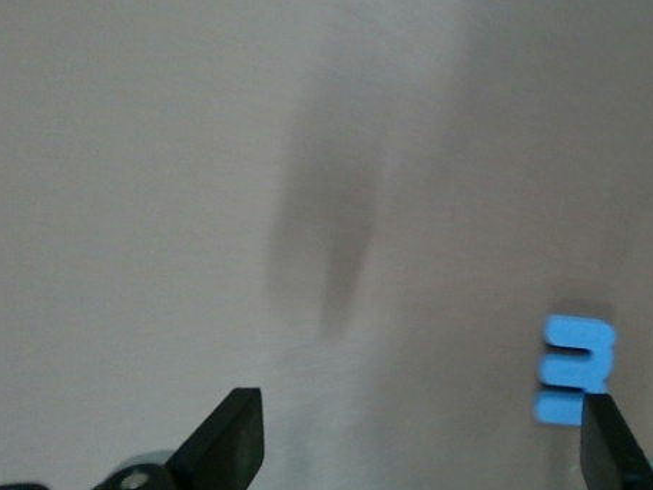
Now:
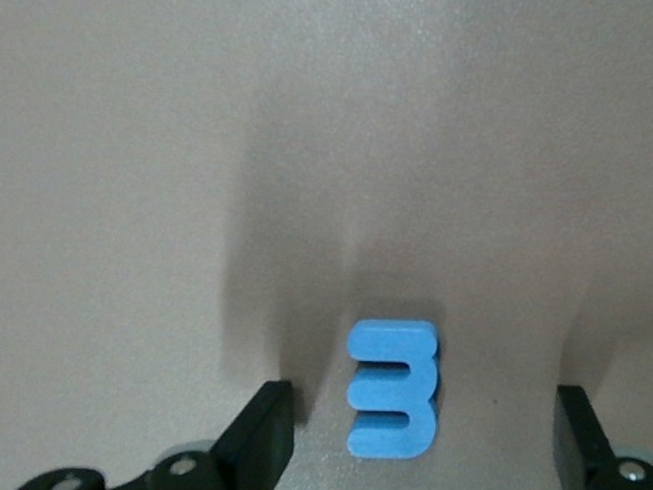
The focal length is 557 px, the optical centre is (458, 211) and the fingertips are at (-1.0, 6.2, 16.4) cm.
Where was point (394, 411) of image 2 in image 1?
[575, 388]
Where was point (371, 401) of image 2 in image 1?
[561, 378]
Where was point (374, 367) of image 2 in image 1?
[564, 351]
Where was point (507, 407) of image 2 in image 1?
out of view
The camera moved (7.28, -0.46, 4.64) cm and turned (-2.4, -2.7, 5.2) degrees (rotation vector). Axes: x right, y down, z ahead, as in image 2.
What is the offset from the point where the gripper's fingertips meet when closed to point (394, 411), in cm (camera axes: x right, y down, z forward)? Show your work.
In image 1: (575, 388)
Lens distortion: small
Without the rotation = (575, 388) rotated by (2.4, 2.7, -5.2) degrees = (616, 352)
Parallax in x = 616 − 394 = 222 px
Pixels from centre = 616 − 458 = 158 px
Depth = (focal length × move right − pixels from centre × move ahead) / parallax = (557 × 7.28 − 158 × 4.64) / 222 = (4054.96 − 733.12) / 222 = 3321.84 / 222 = 15.0 cm
Right of the camera = (x − centre x) × depth / focal length = (394 − 458) × 15.0 / 557 = -1.7 cm
Down from the camera = (y − centre y) × depth / focal length = (411 − 211) × 15.0 / 557 = 5.4 cm
Offset = (right, down, depth) − fingertips = (-1.7, 5.4, 15.0) − (-1.0, 6.2, 16.4) = (-0.7, -0.8, -1.4) cm
Between the fingers? yes
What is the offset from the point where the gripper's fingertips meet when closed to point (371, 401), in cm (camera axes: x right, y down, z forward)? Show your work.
In image 1: (561, 378)
Lens distortion: small
Without the rotation = (561, 378) rotated by (2.4, 2.7, -5.2) degrees = (601, 343)
Parallax in x = 601 − 371 = 230 px
Pixels from centre = 601 − 458 = 143 px
Depth = (focal length × move right − pixels from centre × move ahead) / parallax = (557 × 7.28 − 143 × 4.64) / 230 = (4054.96 − 663.52) / 230 = 3391.44 / 230 = 14.7 cm
Right of the camera = (x − centre x) × depth / focal length = (371 − 458) × 14.7 / 557 = -2.3 cm
Down from the camera = (y − centre y) × depth / focal length = (401 − 211) × 14.7 / 557 = 5.0 cm
Offset = (right, down, depth) − fingertips = (-2.3, 5.0, 14.7) − (-1.0, 6.2, 16.4) = (-1.3, -1.2, -1.7) cm
Between the fingers? maybe
